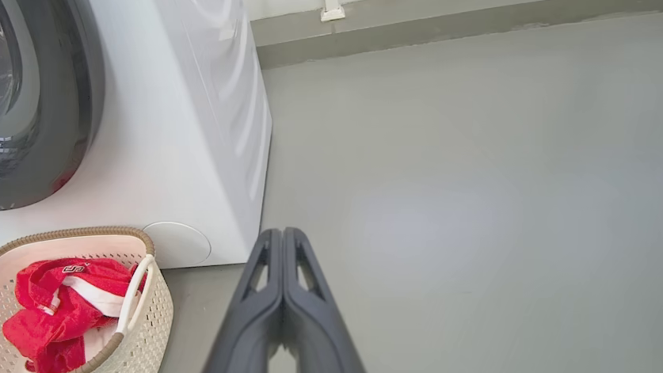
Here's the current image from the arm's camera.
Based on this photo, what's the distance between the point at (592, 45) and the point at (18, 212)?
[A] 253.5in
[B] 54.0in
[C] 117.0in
B
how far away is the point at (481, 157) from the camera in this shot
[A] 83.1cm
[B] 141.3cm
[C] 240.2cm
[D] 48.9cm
A
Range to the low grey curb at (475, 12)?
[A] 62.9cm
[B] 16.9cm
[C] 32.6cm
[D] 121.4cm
D
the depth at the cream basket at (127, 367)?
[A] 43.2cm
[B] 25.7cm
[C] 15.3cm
A
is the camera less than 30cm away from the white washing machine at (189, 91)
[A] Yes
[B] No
B
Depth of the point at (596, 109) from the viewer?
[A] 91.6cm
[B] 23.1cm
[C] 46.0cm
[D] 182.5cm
A
